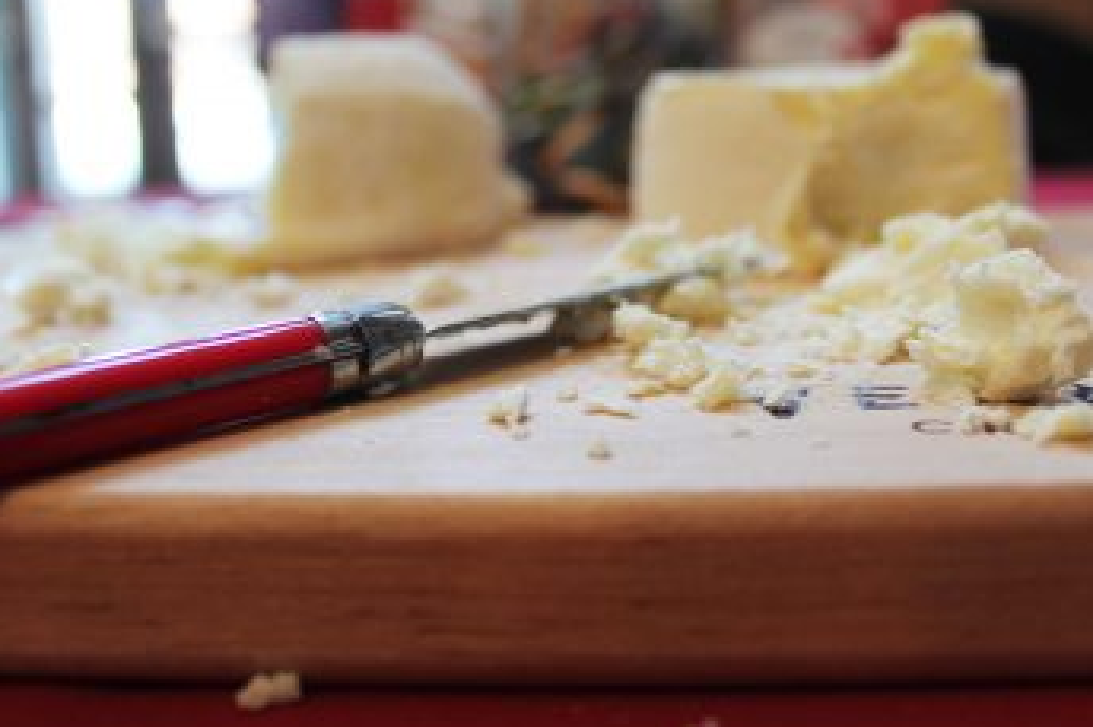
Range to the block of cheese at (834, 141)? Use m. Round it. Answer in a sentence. The depth of the block of cheese at (834, 141) is 0.44 m.
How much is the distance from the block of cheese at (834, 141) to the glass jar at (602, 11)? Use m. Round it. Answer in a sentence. Taking depth into account, the block of cheese at (834, 141) and the glass jar at (602, 11) are 0.14 m apart.
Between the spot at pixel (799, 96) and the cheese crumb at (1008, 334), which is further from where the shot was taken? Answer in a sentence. Comparing the spot at pixel (799, 96) and the cheese crumb at (1008, 334), the more distant object is the spot at pixel (799, 96).
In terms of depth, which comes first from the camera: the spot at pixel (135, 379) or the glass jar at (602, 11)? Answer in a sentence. Weighing the spot at pixel (135, 379) against the glass jar at (602, 11) for camera distance, the nearer is the spot at pixel (135, 379).
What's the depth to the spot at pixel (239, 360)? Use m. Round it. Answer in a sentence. Relative to the camera, the spot at pixel (239, 360) sits at a depth of 0.32 m.
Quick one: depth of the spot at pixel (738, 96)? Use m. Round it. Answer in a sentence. The photo places the spot at pixel (738, 96) at a depth of 0.46 m.
